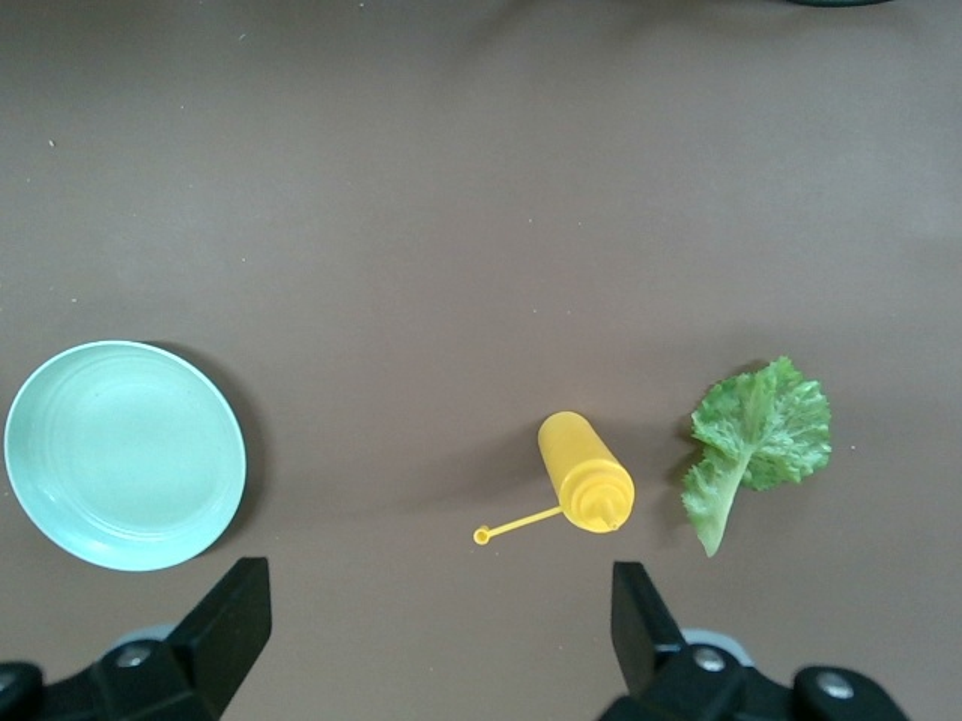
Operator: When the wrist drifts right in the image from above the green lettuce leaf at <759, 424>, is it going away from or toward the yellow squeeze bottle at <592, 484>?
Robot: away from
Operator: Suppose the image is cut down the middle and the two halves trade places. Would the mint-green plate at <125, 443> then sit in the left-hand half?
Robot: no
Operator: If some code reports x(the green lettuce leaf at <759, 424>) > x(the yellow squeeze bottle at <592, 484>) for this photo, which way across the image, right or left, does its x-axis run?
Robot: right
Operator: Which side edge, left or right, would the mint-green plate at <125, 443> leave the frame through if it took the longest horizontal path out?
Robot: right
